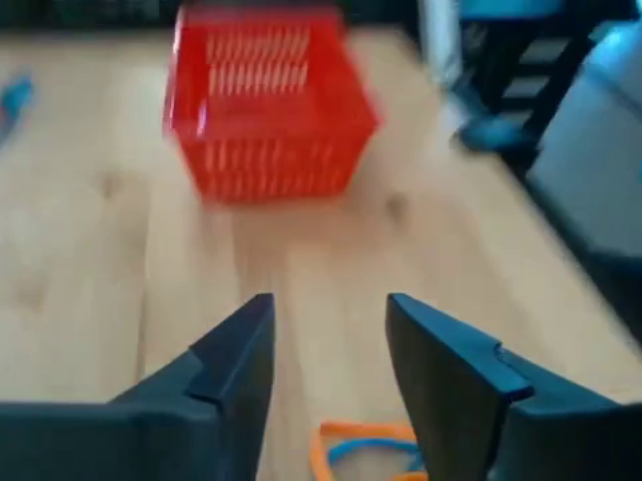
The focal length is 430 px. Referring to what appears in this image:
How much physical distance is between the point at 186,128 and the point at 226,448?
0.602ft

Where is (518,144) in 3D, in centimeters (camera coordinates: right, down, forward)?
(13.9, -6.8, 31.6)

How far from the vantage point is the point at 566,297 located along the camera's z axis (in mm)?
231

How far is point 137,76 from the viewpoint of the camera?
1.127ft

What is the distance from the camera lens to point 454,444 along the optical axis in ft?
0.244

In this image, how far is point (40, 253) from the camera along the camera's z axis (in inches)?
8.58

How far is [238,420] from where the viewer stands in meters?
0.066

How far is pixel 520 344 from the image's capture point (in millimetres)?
209

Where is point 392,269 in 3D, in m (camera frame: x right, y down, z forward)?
(0.037, 0.015, 0.233)

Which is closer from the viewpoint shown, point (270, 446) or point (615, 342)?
point (270, 446)

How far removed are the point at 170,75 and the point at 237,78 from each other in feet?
0.301

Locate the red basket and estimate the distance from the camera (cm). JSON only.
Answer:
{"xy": [268, 114], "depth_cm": 31.9}

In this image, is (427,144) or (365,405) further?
(427,144)

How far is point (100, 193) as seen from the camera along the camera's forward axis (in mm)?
252

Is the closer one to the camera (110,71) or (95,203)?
(95,203)

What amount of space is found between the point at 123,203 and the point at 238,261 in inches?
3.24

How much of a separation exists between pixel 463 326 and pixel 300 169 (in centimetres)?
16.8

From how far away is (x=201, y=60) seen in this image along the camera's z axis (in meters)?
0.315
